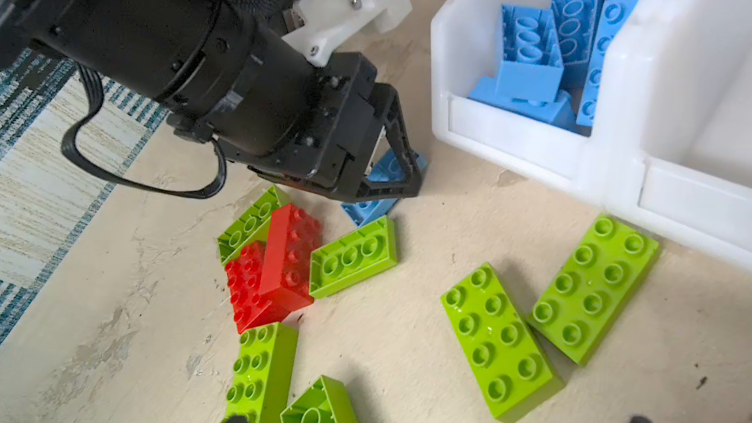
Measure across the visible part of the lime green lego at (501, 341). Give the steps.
Actual size ≈ 3.1 cm
Opposite edges: (468, 361), (527, 326)
Size in pixels = √((527 - 468)² + (361 - 326)²) = 69 px
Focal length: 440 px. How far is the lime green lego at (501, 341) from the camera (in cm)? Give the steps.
Depth = focal length · actual size / size in pixels = 440 · 3.1 / 69 = 19.8 cm
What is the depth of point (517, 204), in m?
0.260
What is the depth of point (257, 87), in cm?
20.0
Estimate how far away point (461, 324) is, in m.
0.217
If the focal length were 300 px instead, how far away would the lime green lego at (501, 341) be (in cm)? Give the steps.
Depth = focal length · actual size / size in pixels = 300 · 3.1 / 69 = 13.5 cm
